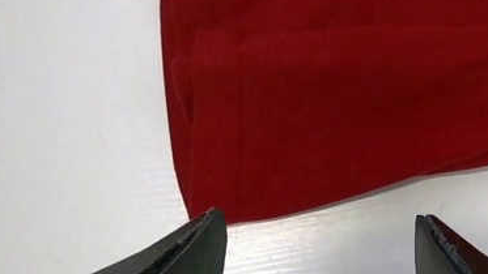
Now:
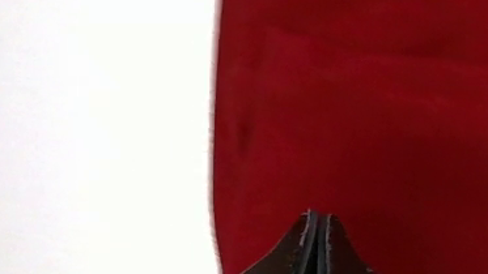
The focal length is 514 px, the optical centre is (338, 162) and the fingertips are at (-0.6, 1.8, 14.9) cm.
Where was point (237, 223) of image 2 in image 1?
[192, 171]
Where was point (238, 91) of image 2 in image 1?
[181, 76]
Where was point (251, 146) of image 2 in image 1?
[195, 110]
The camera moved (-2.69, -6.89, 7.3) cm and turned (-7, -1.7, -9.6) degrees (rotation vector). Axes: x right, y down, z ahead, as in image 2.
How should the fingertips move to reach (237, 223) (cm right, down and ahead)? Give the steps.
Match in image 1: (192, 171)
Lens distortion: small
Corrected for the turn = (192, 171) rotated by (7, 1.7, 9.6) degrees = (213, 85)
Disparity in y = 85 - 223 = -138 px
Pixels from centre = 85 - 162 = -77 px
Depth = (focal length * move down - pixels from centre * move ahead) / disparity = (514 * (-6.89) - (-77) * 7.3) / (-138) = (-3541.46 - (-562.1)) / (-138) = -2979.36 / (-138) = 21.6 cm
Right of the camera = (x - centre x) * depth / focal length = (237 - 338) * 21.6 / 514 = -4.2 cm
Down from the camera = (y - centre y) * depth / focal length = (223 - 162) * 21.6 / 514 = 2.6 cm
From the fingertips = (right, down, depth) - fingertips = (-4.2, 2.6, 21.6) - (-0.6, 1.8, 14.9) = (-3.6, 0.8, 6.7) cm
Between the fingers? no
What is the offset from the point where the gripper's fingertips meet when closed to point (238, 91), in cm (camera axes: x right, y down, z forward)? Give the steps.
Match in image 1: (181, 76)
Lens distortion: small
Corrected for the turn = (181, 76) rotated by (7, 1.7, 9.6) degrees = (215, -14)
Disparity in y = -14 - 91 = -105 px
Pixels from centre = -14 - 162 = -176 px
Depth = (focal length * move down - pixels from centre * move ahead) / disparity = (514 * (-6.89) - (-176) * 7.3) / (-105) = (-3541.46 - (-1284.8)) / (-105) = -2256.66 / (-105) = 21.5 cm
Right of the camera = (x - centre x) * depth / focal length = (238 - 338) * 21.5 / 514 = -4.2 cm
Down from the camera = (y - centre y) * depth / focal length = (91 - 162) * 21.5 / 514 = -3.0 cm
From the fingertips = (right, down, depth) - fingertips = (-4.2, -3.0, 21.5) - (-0.6, 1.8, 14.9) = (-3.6, -4.8, 6.6) cm
Between the fingers? no
